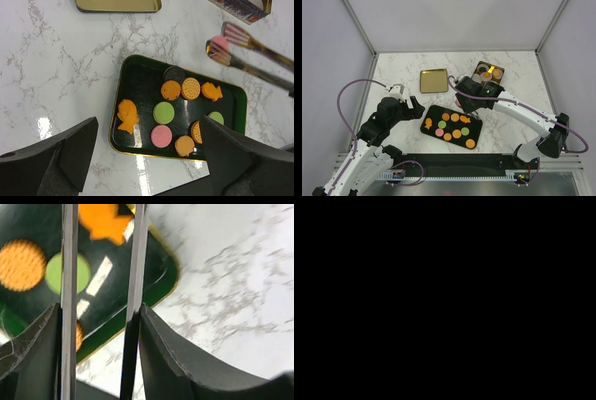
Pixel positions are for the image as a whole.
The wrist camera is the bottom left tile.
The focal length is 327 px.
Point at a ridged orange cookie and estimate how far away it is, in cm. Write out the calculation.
Location: (20, 265)
Edge pixels: (20, 240), (20, 291)
Apparent size = 291 − 240 = 51 px
Physical size ≈ 5.1 cm
Distance from the camera = focal length × physical size ÷ apparent size = 327 × 5.1 ÷ 51 = 32.7 cm
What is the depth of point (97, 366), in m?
0.37
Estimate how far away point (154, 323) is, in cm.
11.8
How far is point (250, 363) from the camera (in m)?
0.37
